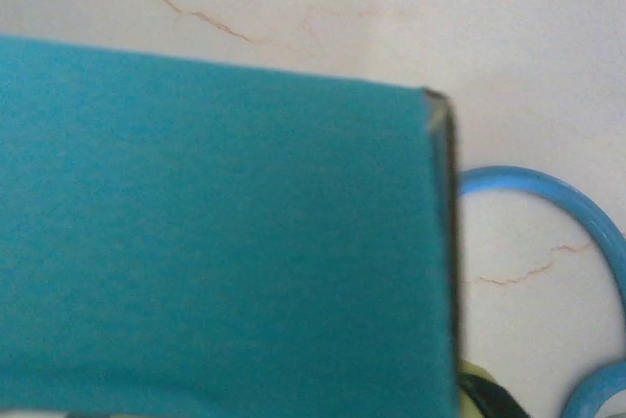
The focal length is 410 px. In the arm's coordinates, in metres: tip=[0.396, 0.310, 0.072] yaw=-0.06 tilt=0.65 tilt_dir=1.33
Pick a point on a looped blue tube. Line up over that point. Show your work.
Looped blue tube: at (608, 380)
Spot straight below the gripper: (276, 302)
Gap right in the image ~ 0.127 m
Gap up in the image ~ -0.030 m
Image right, in the arm's axes = (cos(yaw), sin(yaw)) = (cos(-0.06), sin(-0.06)) = (0.998, -0.060)
Image up, in the arm's axes = (-sin(yaw), cos(yaw)) = (0.060, 0.998)
Move = gap right * image right + gap up * image up = 0.127 * (0.998, -0.060) + (-0.030) * (0.060, 0.998) = (0.125, -0.038) m
New position = tip + move = (0.396, 0.310) + (0.125, -0.038) = (0.521, 0.272) m
Distance to move = sqrt(0.125**2 + (-0.038)**2) = 0.131 m
Lined up to begin with (within 0.02 m)? 0.131 >= 0.02, so no
